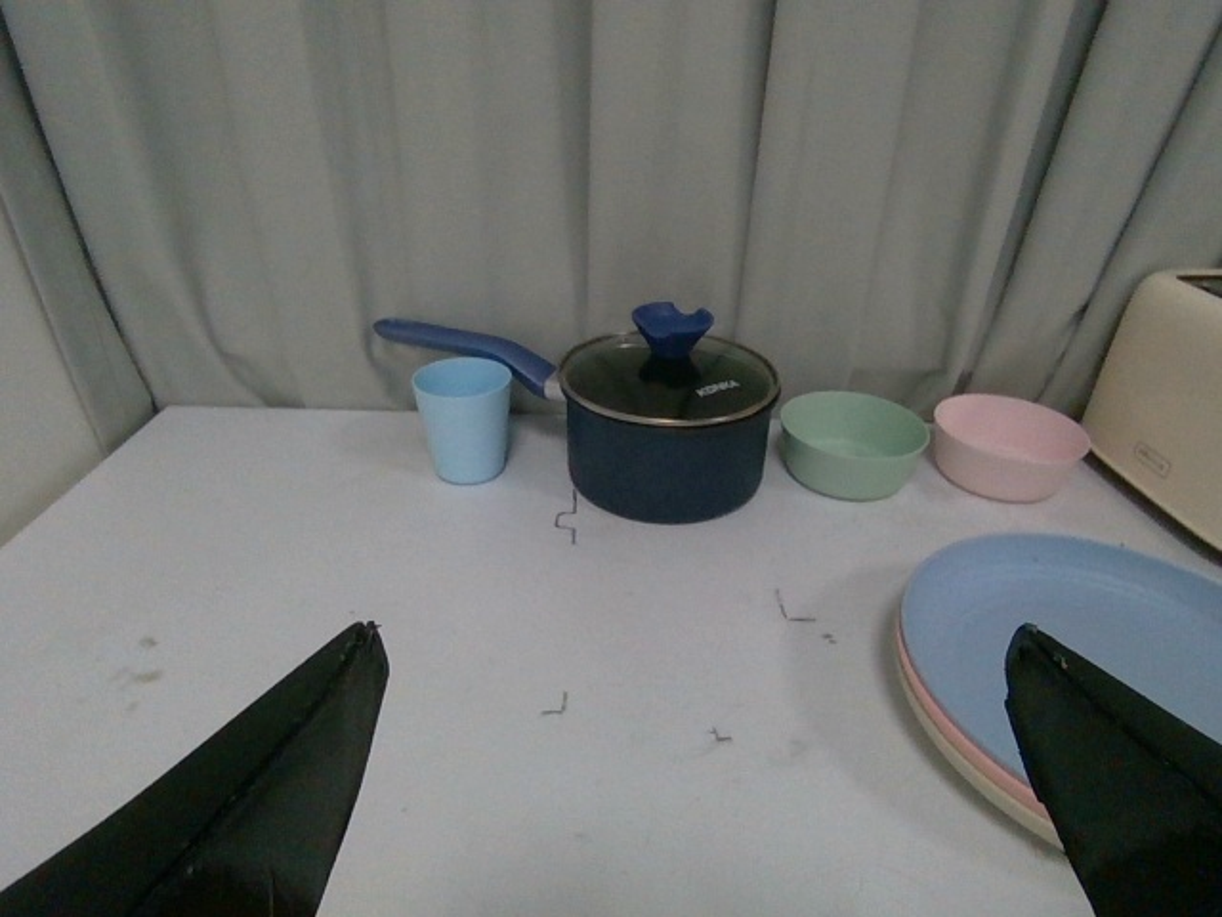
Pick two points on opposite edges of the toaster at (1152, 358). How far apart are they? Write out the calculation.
Actual size: about 18.0 cm
Endpoints: (1152, 276), (1152, 501)
Apparent size = 501 - 276 = 225 px
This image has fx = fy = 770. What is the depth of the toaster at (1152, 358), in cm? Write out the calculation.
Distance from the camera = focal length * actual size / apparent size = 770 * 18.0 / 225 = 61.6 cm
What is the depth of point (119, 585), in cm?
50.9
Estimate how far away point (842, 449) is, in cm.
67.4
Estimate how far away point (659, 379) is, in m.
0.573
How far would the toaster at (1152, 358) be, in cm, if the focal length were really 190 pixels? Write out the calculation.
Distance from the camera = focal length * actual size / apparent size = 190 * 18.0 / 225 = 15.2 cm
